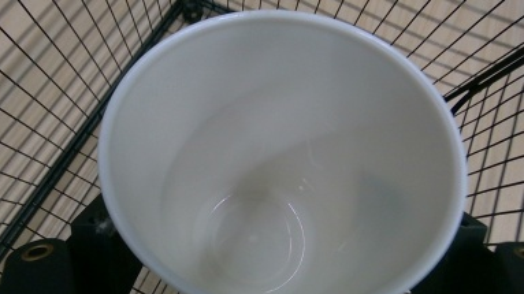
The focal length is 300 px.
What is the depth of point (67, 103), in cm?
19.7
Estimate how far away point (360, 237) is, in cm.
7.3
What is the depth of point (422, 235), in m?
0.050
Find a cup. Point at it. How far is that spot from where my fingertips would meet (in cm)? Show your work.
Where the fingertips would meet: pixel (259, 183), depth ≈ 11.4 cm
Cup: pixel (282, 164), depth ≈ 10.0 cm
Ahead = object depth - fingertip depth = 10.0 - 11.4 = -1.4 cm
Right of the fingertips ≈ 0.7 cm
Down from the fingertips ≈ -0.7 cm
Distance = √(ahead² + right² + down²) = √((-1.4)² + 0.7² + (-0.7)²) = 1.7 cm
